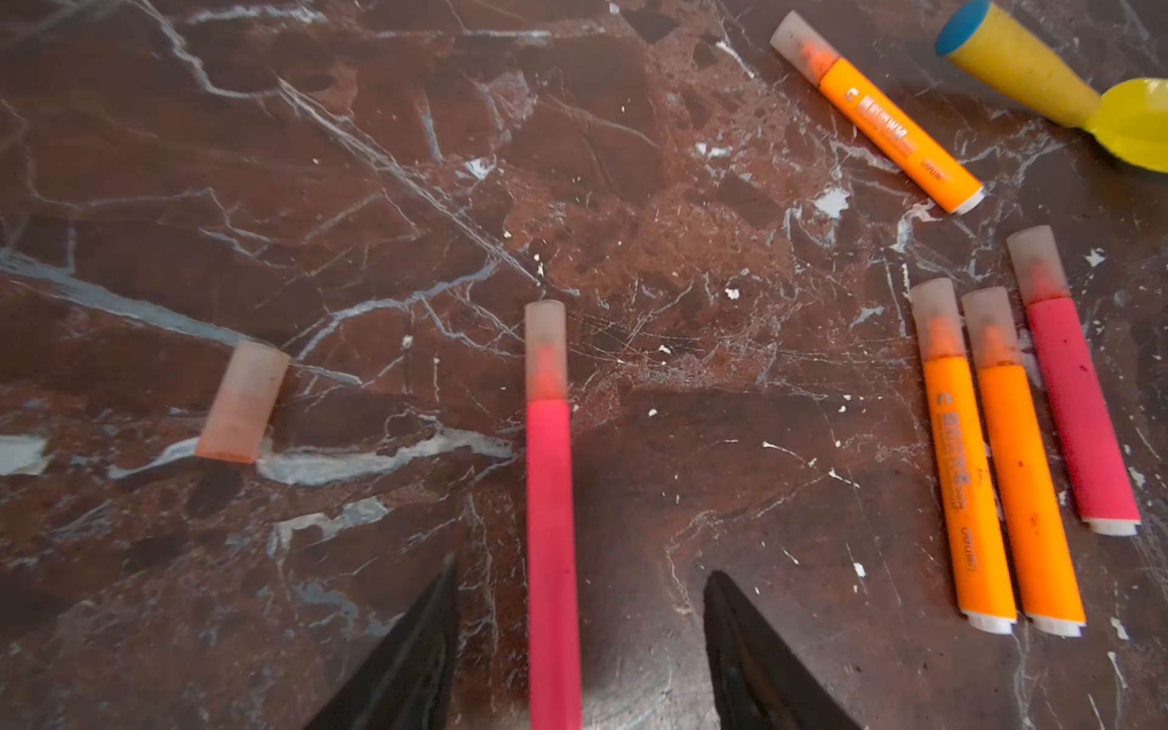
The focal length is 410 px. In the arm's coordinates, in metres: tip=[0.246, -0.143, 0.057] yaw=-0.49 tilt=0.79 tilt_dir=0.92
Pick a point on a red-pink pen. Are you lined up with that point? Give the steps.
Red-pink pen: pixel (553, 617)
Spot straight below the gripper: (558, 573)
Gap right in the image ≈ -0.001 m
Gap up in the image ≈ -0.012 m
Image right, in the arm's axes = (cos(yaw), sin(yaw)) = (cos(-0.49), sin(-0.49)) = (0.882, -0.471)
Image up, in the arm's axes = (-sin(yaw), cos(yaw)) = (0.471, 0.882)
Move = gap right × image right + gap up × image up = -0.001 × (0.882, -0.471) + (-0.012) × (0.471, 0.882) = (-0.007, -0.010) m
Goal = tip + move = (0.246, -0.143) + (-0.007, -0.010) = (0.239, -0.153) m
Length of the move = √((-0.007)² + (-0.010)²) = 0.012 m
Lined up (within 0.02 m)? 0.012 < 0.02, so yes
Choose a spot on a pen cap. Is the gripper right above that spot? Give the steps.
Pen cap: pixel (1040, 275)
Spot straight below the gripper: (558, 573)
Gap right in the image ≈ 0.235 m
Gap up in the image ≈ 0.118 m
Image right, in the arm's axes = (cos(yaw), sin(yaw)) = (cos(-0.49), sin(-0.49)) = (0.882, -0.471)
Image up, in the arm's axes = (-sin(yaw), cos(yaw)) = (0.471, 0.882)
Move = gap right × image right + gap up × image up = 0.235 × (0.882, -0.471) + 0.118 × (0.471, 0.882) = (0.263, -0.007) m
Goal = tip + move = (0.246, -0.143) + (0.263, -0.007) = (0.509, -0.150) m
Length of the move = √(0.263² + (-0.007)²) = 0.263 m
Lined up (within 0.02 m)? 0.263 ≥ 0.02, so no
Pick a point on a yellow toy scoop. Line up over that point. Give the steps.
Yellow toy scoop: pixel (983, 41)
Spot straight below the gripper: (558, 573)
Gap right in the image ≈ 0.217 m
Gap up in the image ≈ 0.233 m
Image right, in the arm's axes = (cos(yaw), sin(yaw)) = (cos(-0.49), sin(-0.49)) = (0.882, -0.471)
Image up, in the arm's axes = (-sin(yaw), cos(yaw)) = (0.471, 0.882)
Move = gap right × image right + gap up × image up = 0.217 × (0.882, -0.471) + 0.233 × (0.471, 0.882) = (0.301, 0.103) m
Goal = tip + move = (0.246, -0.143) + (0.301, 0.103) = (0.547, -0.040) m
Length of the move = √(0.301² + 0.103²) = 0.318 m
Lined up before the move (within 0.02 m)? 0.318 ≥ 0.02, so no
